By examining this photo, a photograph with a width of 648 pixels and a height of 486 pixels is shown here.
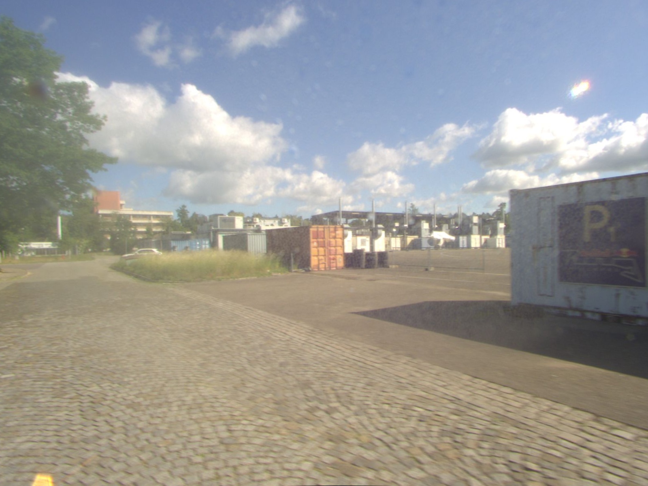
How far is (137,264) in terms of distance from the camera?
29.6 m

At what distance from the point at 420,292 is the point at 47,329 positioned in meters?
9.24

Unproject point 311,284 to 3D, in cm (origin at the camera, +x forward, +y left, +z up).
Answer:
(1489, 45, -151)

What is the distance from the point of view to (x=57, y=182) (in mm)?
30115

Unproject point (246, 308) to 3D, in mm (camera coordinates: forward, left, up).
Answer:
(10007, 1926, -1569)

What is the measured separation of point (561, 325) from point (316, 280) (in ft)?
34.6

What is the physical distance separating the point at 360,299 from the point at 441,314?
278cm

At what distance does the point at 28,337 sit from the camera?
680cm

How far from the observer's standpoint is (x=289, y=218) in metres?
65.8

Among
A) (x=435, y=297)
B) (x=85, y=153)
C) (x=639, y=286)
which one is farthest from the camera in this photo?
(x=85, y=153)

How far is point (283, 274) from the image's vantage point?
20.7m

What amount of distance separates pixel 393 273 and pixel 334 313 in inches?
408

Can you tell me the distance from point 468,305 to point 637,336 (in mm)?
3562

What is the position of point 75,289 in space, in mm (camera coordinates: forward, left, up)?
(15048, 9164, -1663)

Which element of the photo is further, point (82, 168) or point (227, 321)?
point (82, 168)

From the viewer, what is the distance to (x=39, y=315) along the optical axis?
9.29 meters

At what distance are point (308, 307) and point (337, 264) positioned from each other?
47.0ft

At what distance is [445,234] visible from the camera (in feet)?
258

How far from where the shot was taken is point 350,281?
1581cm

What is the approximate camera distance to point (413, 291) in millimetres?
12136

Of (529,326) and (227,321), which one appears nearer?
(529,326)

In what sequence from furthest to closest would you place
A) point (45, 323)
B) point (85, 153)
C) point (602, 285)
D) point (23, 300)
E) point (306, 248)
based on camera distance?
1. point (85, 153)
2. point (306, 248)
3. point (23, 300)
4. point (45, 323)
5. point (602, 285)

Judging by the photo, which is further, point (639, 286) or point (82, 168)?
point (82, 168)
